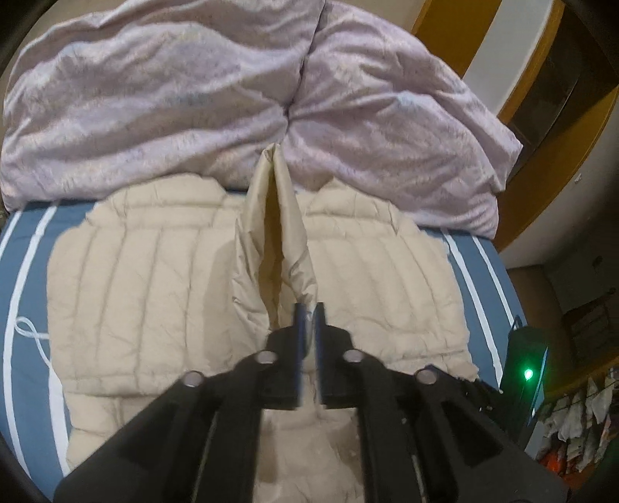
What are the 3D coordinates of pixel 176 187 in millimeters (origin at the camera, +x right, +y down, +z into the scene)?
(-156, -81, 252)

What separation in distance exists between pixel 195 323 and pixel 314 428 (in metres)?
0.139

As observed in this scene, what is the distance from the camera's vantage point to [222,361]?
180 millimetres

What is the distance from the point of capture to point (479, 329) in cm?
27.2

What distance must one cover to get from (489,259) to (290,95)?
46.8 cm

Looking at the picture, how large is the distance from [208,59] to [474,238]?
53.9 cm

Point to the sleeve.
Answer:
(277, 248)

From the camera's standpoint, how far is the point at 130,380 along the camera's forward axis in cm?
14.7

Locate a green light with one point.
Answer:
(527, 373)

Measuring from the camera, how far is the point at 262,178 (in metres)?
0.151

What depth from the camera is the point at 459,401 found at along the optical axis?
5.3 centimetres

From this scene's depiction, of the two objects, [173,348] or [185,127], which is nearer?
[173,348]

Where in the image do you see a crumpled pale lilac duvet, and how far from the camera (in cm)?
(174, 108), 22.8 cm

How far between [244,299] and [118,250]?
0.604 feet

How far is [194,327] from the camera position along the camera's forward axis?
19.1cm

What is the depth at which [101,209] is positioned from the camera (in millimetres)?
211

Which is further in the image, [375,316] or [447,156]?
[447,156]

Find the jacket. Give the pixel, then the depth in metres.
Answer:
[155, 279], 0.205 metres

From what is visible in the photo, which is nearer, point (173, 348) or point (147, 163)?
point (173, 348)

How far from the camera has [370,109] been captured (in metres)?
0.277

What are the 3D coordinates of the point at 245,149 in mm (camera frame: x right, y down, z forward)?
(-82, -142, 298)
